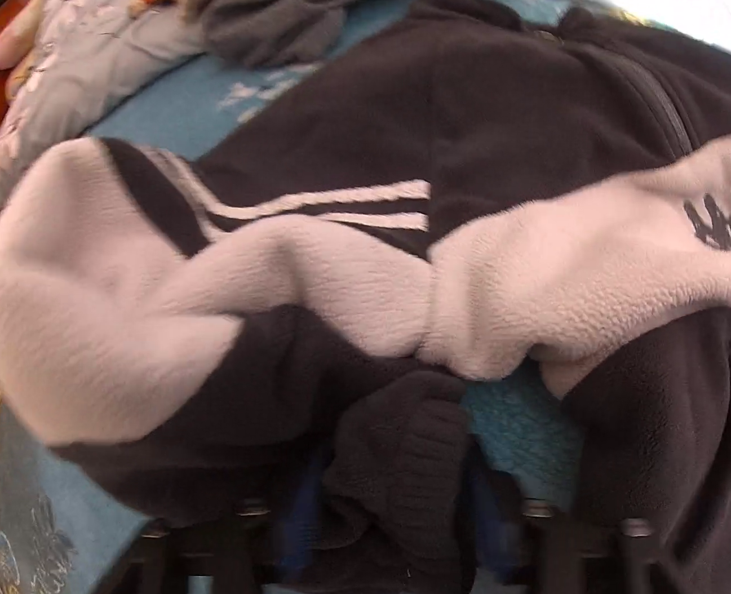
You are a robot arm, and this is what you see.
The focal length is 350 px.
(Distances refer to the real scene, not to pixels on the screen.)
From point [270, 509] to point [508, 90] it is 21 centimetres.
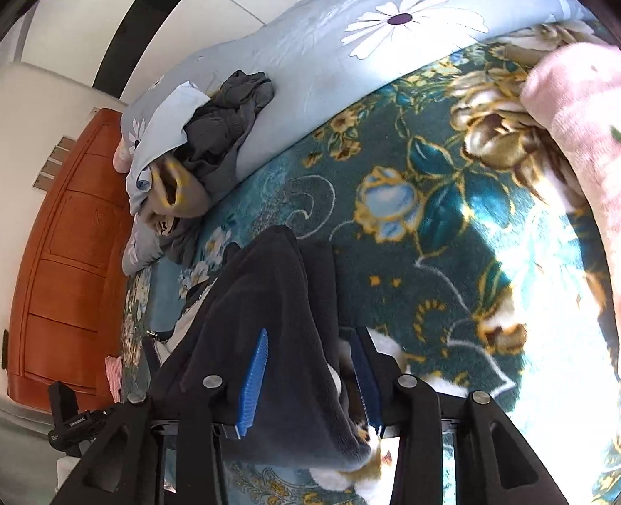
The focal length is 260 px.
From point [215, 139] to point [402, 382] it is 38 centimetres.
